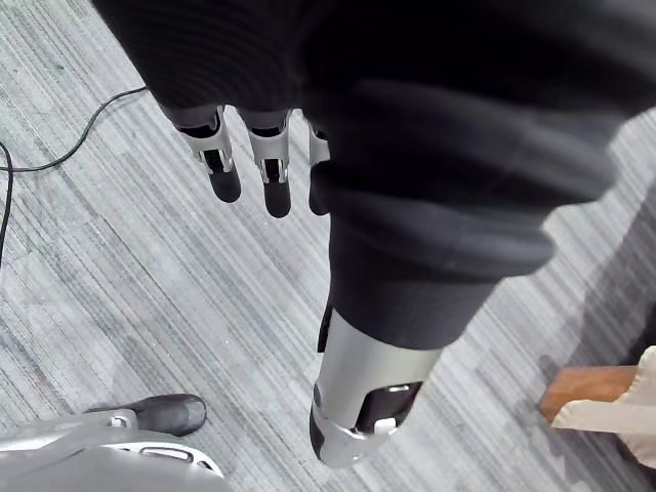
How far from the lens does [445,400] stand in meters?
0.646

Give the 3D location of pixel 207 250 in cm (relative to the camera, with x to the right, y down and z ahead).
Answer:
(-24.2, -0.9, 58.3)

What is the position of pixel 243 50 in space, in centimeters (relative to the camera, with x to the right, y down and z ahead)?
(-1.9, -4.2, 6.4)

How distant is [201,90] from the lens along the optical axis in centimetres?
8.2

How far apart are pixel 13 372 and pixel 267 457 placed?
0.415 metres

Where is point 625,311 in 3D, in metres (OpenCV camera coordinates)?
(0.845, 0.162, 0.901)

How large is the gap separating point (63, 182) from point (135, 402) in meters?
0.397

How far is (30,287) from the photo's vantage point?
50.0 centimetres

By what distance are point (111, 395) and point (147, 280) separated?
18.8 centimetres

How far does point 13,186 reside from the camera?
521mm

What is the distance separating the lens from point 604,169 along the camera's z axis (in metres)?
0.056

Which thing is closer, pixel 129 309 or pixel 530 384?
pixel 129 309

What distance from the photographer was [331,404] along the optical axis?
0.082m

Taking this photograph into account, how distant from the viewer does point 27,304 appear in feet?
1.622

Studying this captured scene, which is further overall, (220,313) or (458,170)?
(220,313)

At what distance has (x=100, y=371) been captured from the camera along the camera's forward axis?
19.64 inches

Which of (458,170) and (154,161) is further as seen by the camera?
(154,161)

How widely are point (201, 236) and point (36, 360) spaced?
1.020ft

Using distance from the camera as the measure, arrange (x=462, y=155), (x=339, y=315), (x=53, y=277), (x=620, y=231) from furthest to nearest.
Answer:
1. (x=620, y=231)
2. (x=53, y=277)
3. (x=339, y=315)
4. (x=462, y=155)

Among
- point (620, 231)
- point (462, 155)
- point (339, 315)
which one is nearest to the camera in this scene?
point (462, 155)

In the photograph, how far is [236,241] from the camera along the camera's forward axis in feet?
1.976

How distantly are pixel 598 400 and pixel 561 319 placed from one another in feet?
0.719

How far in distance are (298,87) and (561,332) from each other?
38.01 inches
